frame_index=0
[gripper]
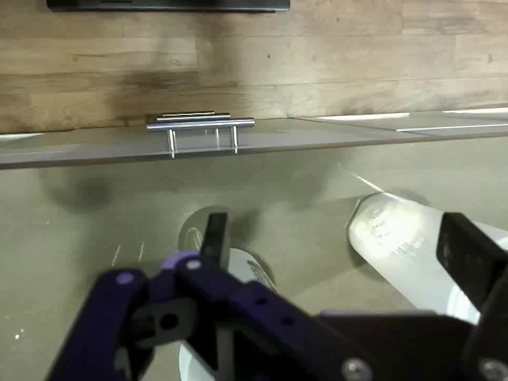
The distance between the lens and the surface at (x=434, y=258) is 0.27 m.
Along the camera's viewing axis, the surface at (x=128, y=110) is 1.24 m out.
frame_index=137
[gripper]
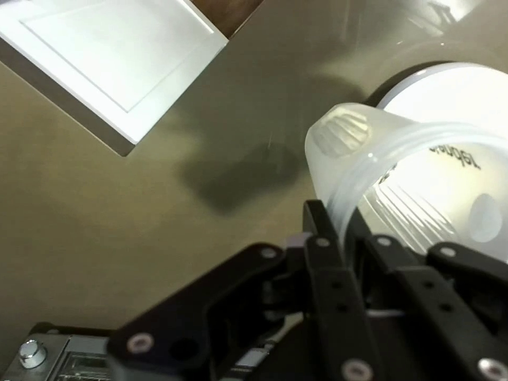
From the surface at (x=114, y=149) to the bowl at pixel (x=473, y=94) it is 0.40 m.
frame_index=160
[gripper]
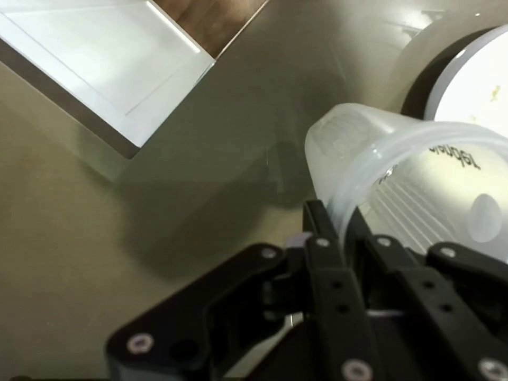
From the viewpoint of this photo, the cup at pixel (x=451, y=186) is 0.21 m away.
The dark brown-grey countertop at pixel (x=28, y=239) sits 0.46 m from the camera.
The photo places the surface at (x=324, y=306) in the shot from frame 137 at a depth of 0.09 m.
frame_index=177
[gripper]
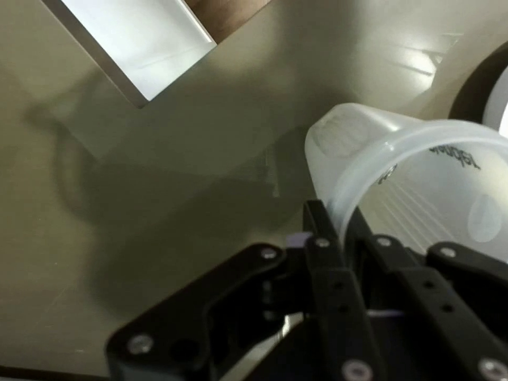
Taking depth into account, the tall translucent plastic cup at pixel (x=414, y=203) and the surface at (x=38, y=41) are 0.32 m apart.
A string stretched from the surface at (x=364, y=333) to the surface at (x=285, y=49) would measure 0.29 m.
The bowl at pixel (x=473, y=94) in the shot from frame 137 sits 0.35 m from the camera.
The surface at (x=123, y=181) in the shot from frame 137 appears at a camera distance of 0.51 m.
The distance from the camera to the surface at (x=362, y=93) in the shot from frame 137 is 0.42 m.
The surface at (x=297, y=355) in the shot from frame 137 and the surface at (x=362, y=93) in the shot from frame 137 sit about 0.38 m from each other.
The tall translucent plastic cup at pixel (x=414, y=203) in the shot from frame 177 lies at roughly 0.23 m from the camera.
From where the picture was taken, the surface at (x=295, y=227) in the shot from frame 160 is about 0.44 m away.
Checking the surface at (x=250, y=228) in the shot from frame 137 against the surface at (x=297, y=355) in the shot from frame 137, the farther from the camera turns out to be the surface at (x=250, y=228) in the shot from frame 137.
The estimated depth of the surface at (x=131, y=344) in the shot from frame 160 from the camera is 0.08 m.
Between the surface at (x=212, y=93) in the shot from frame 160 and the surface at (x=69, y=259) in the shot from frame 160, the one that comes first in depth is the surface at (x=212, y=93) in the shot from frame 160.
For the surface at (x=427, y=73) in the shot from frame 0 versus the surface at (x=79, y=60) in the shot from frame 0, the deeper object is the surface at (x=427, y=73) in the shot from frame 0.
